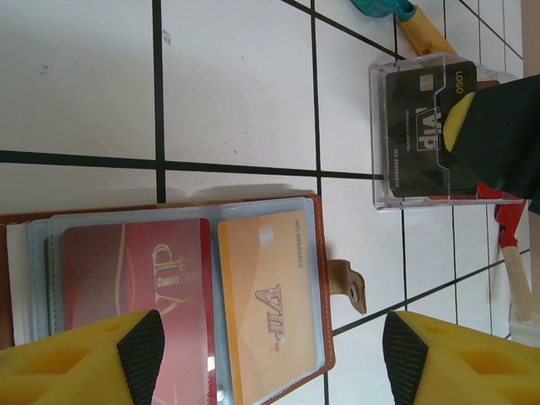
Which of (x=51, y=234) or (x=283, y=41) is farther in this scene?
(x=283, y=41)

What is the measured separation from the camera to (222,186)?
16.0cm

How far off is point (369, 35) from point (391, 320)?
0.225 m

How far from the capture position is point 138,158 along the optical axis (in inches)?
5.32

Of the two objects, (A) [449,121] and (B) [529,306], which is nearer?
(A) [449,121]

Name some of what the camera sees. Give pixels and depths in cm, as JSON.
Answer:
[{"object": "red card", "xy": [135, 270], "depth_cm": 12.0}, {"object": "tan card", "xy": [270, 287], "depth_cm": 16.1}]

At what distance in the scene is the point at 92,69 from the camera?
4.90 inches

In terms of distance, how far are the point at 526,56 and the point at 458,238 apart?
40.7 cm

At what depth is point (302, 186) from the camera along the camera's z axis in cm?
19.5

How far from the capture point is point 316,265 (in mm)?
186

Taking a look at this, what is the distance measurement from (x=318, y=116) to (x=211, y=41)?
79mm

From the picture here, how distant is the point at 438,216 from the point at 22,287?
0.314 metres

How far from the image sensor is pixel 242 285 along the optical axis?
0.150 metres

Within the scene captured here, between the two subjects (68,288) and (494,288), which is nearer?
(68,288)

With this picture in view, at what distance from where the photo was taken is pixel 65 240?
107 mm

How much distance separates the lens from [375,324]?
9.45 inches

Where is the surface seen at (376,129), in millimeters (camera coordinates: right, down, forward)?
(80, -56, 247)

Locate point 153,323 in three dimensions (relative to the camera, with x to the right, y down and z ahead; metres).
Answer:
(-0.031, 0.032, 0.089)
